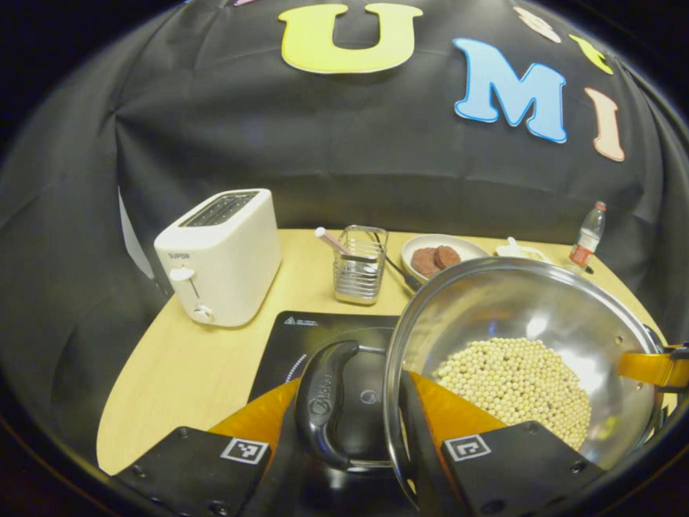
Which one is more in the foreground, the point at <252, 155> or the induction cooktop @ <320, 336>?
The induction cooktop @ <320, 336>.
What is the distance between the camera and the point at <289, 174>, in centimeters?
56.0 cm.
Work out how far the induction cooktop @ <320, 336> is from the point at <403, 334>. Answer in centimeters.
19.0 cm.
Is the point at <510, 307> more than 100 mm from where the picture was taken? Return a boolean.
True
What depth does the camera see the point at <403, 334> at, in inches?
5.9 in.
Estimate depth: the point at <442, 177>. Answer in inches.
21.8 in.
